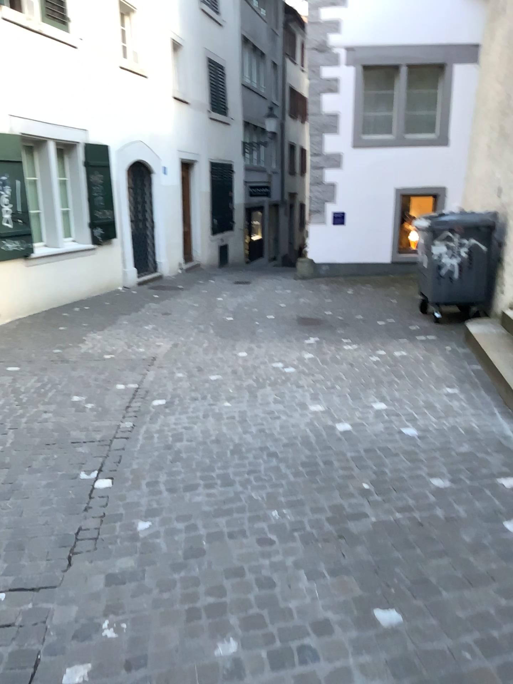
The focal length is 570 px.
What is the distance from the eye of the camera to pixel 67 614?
2154 millimetres

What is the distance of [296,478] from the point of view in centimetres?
322

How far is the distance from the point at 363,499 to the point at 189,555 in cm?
93

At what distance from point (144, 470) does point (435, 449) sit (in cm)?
178

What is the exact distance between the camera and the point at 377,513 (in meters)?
2.76

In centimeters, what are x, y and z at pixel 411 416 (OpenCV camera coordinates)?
(110, 58, 403)

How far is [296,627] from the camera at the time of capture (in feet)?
6.54

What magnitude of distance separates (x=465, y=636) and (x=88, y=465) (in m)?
2.45

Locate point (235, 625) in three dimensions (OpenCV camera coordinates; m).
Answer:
(-0.07, 1.04, 2.03)

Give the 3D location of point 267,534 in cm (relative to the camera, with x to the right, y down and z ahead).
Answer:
(5, 93, 264)

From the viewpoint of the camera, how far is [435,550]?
240 cm

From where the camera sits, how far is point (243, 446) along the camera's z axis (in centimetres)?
376

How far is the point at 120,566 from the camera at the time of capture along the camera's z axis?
2.47 metres

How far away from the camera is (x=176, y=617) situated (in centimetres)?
211

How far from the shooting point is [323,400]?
178 inches

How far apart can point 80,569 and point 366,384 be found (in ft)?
9.78

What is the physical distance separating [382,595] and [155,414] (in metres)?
2.71
